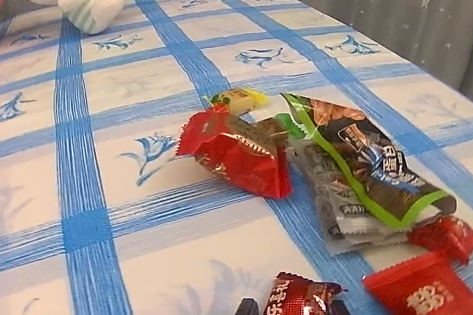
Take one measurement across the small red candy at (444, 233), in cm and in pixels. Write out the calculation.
Physical size ≈ 2.0 cm
Endpoints: (436, 251), (453, 216)
Apparent size = sqrt((453 - 436)^2 + (251 - 216)^2) = 39 px
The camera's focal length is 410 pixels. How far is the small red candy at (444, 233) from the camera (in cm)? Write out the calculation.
Distance from the camera = focal length * physical size / apparent size = 410 * 2.0 / 39 = 21.0 cm
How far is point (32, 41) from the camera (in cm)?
39.8
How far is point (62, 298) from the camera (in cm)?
16.7
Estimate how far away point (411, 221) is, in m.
0.185
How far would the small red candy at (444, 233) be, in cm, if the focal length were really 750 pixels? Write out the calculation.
Distance from the camera = focal length * physical size / apparent size = 750 * 2.0 / 39 = 38.5 cm
